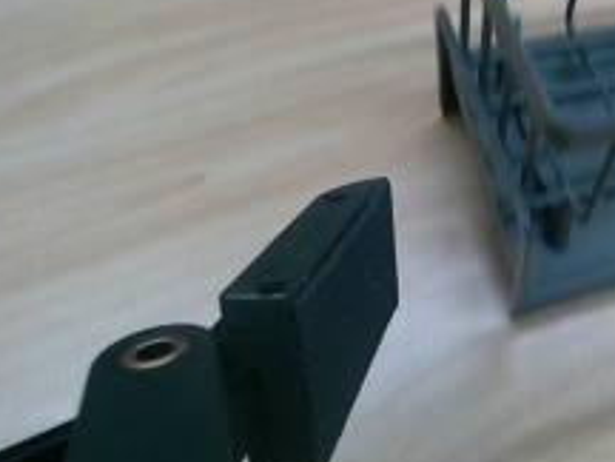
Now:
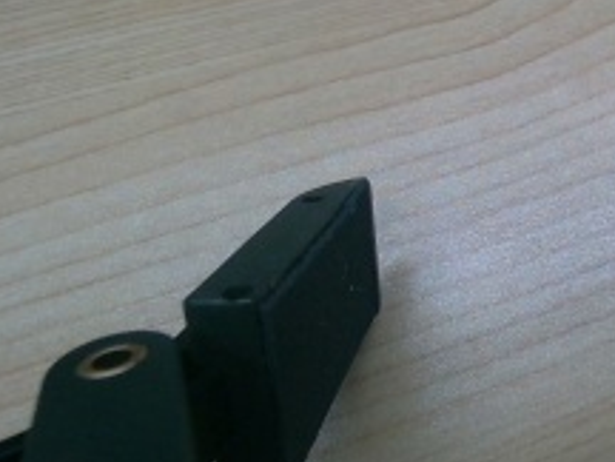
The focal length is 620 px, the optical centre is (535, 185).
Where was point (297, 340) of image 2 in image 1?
on the gripper
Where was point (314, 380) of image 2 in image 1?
on the gripper
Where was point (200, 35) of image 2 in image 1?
out of view
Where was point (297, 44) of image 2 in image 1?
out of view
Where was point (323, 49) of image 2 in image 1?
out of view
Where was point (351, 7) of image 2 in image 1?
out of view
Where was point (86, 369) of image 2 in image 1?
on the gripper
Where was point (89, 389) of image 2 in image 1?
on the gripper
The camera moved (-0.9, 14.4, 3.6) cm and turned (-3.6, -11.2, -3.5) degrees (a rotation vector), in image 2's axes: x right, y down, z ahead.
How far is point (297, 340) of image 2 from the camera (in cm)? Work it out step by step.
Match in image 1: it moves with the camera, so can't triangulate
Estimated depth ≈ 6.8 cm
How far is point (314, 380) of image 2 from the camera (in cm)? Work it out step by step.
Match in image 1: it moves with the camera, so can't triangulate
Estimated depth ≈ 7.2 cm
